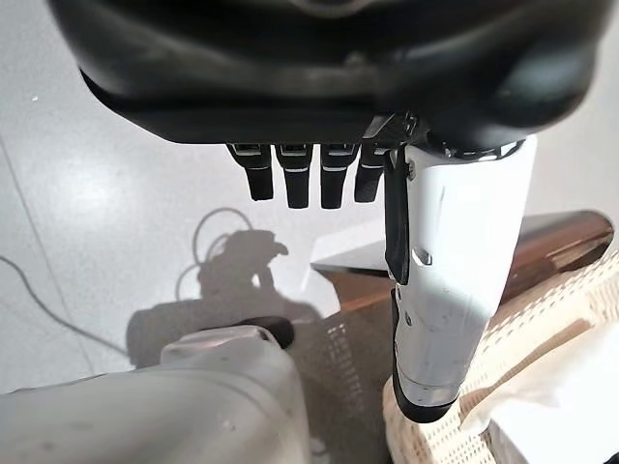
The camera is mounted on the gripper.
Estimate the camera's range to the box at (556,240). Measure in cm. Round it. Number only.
38
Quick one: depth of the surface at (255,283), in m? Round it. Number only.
0.57
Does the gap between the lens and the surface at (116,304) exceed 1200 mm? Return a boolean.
false
